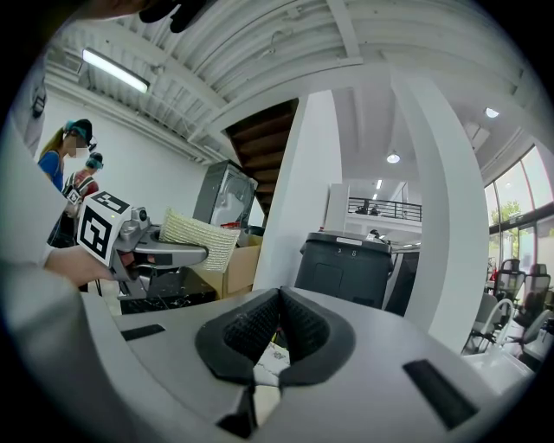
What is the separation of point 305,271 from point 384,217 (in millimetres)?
5715

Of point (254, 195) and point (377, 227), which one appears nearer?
point (254, 195)

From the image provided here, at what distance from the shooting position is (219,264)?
0.727 ft

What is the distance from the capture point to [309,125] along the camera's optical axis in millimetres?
1063

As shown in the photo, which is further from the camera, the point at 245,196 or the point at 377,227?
the point at 377,227

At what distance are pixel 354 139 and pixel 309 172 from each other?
346.4 centimetres

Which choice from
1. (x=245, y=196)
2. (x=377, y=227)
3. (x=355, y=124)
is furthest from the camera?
(x=377, y=227)

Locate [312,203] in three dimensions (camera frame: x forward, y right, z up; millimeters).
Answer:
(1338, 348, 205)

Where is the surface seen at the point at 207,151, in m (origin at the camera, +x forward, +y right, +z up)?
(2.423, -1.561, 1.550)

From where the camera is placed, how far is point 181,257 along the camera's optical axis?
0.158 m

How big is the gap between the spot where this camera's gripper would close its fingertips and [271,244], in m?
0.733

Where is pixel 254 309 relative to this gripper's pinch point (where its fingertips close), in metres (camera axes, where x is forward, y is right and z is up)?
(-0.034, -0.008, 0.000)

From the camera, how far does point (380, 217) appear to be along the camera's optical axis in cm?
470.4

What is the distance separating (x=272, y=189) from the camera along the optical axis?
2.465 m

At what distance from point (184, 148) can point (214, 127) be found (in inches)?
49.36

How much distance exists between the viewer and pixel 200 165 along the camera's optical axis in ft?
9.678

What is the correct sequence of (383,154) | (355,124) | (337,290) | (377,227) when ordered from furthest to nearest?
(377,227) > (383,154) > (355,124) > (337,290)

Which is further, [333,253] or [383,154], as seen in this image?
[383,154]

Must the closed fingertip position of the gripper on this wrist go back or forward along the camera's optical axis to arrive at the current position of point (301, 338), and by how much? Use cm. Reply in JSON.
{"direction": "back", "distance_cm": 3.1}

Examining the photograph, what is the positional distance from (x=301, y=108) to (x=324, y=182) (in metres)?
0.953

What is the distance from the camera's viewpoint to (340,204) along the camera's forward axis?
1.770 m

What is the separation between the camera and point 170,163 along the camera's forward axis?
237.7cm

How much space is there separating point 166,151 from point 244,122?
211.4cm

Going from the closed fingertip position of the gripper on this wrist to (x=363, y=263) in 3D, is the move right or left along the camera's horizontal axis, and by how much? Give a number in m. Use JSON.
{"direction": "right", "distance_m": 0.464}

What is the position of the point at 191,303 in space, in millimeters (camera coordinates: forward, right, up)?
(570, -477, -435)

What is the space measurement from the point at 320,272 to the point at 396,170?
5.516 m

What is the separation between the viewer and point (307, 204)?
3.969 ft
